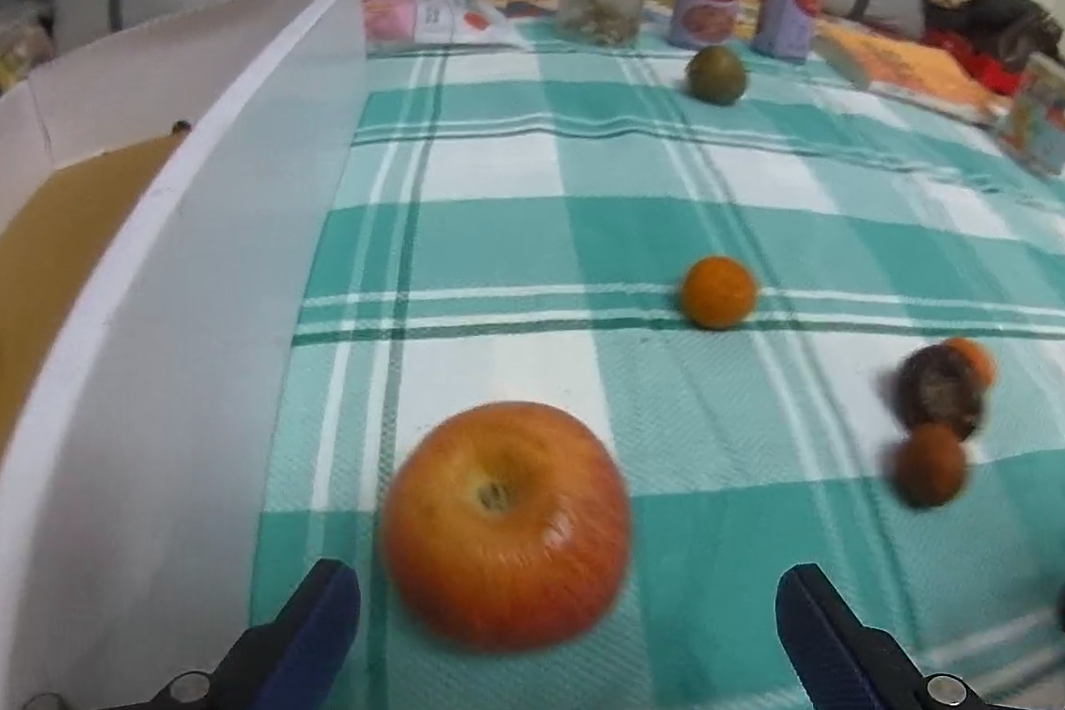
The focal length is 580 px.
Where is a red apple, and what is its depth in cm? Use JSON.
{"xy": [506, 518], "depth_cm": 13.3}
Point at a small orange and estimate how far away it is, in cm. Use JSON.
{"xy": [720, 293], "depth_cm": 22.7}
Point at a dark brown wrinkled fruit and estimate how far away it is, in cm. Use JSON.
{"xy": [939, 386], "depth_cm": 20.2}
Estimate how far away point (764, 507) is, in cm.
19.0
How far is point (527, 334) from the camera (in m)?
0.232
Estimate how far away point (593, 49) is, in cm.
45.7
